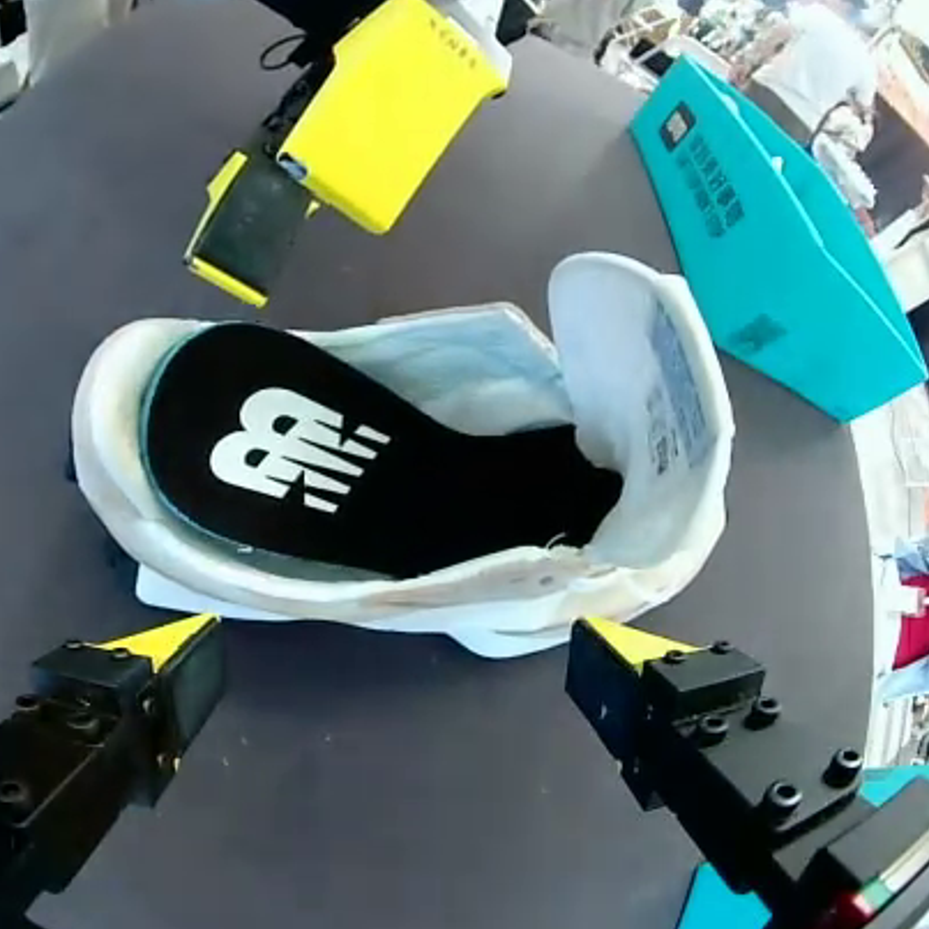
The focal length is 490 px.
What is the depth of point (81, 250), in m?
0.22
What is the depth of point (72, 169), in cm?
24.1
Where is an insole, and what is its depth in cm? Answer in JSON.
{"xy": [286, 455], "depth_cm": 12.8}
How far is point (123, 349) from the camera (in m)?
0.10
